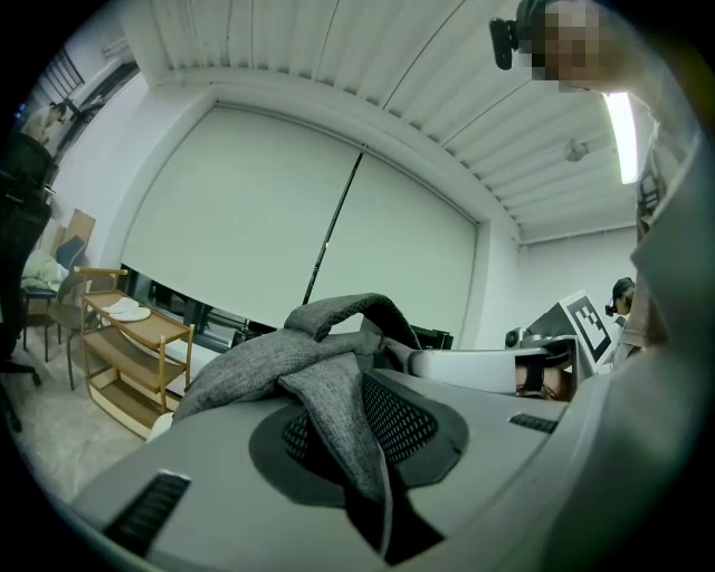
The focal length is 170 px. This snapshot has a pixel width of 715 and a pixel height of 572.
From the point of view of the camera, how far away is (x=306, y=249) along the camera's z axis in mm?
1199

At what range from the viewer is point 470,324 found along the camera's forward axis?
65.44 inches

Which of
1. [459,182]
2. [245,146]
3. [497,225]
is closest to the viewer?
[245,146]

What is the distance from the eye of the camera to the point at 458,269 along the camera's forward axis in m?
1.734

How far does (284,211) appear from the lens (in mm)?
1148

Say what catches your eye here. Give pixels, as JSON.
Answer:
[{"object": "backpack", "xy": [251, 363]}]

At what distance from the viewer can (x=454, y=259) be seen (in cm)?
171.4

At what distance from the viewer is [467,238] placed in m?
1.830

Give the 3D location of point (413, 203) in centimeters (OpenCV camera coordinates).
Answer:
(56.6, -82.7, 154.8)

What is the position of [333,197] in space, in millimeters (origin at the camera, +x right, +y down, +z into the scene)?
(-196, -728, 1276)

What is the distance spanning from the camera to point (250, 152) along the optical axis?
3.436 feet

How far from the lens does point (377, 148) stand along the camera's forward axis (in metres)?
1.367

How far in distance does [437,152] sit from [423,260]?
1.164 metres

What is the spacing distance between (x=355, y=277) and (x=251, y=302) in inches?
30.93

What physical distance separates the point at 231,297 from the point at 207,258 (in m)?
0.342

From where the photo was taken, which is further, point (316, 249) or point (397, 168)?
point (397, 168)

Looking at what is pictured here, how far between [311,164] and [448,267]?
1663mm

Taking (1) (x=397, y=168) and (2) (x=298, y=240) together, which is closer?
(2) (x=298, y=240)
